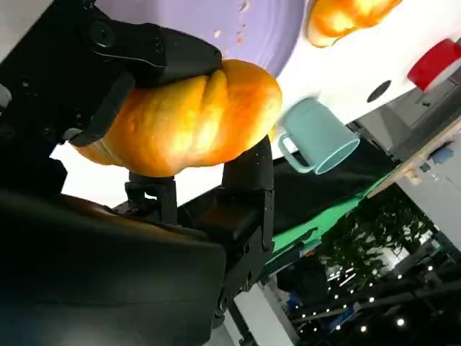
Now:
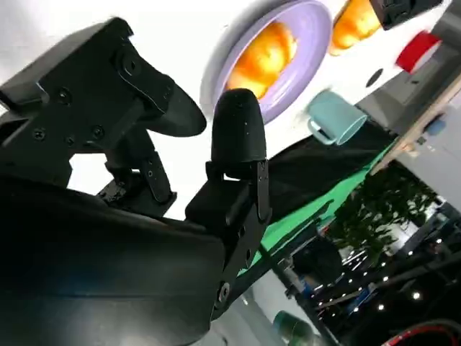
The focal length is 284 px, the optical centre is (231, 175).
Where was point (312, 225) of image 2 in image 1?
[296, 249]
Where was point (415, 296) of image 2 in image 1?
[399, 322]
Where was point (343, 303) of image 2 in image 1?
[326, 319]
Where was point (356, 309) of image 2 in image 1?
[338, 327]
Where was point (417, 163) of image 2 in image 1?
[417, 191]
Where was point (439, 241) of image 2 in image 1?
[430, 268]
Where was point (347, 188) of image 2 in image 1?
[334, 215]
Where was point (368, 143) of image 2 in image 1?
[365, 167]
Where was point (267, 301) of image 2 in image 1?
hidden
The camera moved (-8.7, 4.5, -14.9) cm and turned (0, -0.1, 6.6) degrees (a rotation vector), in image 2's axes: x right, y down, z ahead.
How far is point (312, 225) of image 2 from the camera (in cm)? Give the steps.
Match in image 1: (296, 249)
Lens distortion: small
With the camera's turn undone = (296, 249) rotated by (0, 0.1, -6.6) degrees = (305, 241)
Parallax in y = 241 - 225 = 16 px
Pixels from centre = 241 - 175 = 66 px
Depth = (focal length * move down - pixels from centre * move ahead) / parallax = (284 * 4.5 - 66 * (-14.9)) / 16 = (1278 - (-983.4)) / 16 = 2261.4 / 16 = 141.3 cm
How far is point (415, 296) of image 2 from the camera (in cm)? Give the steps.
Match in image 1: (399, 322)
Lens distortion: small
With the camera's turn undone = (399, 322) rotated by (0, 0.1, -6.6) degrees = (415, 302)
Parallax in y = 302 - 296 = 6 px, too small to triangulate
Estimated depth ≈ 512.6 cm
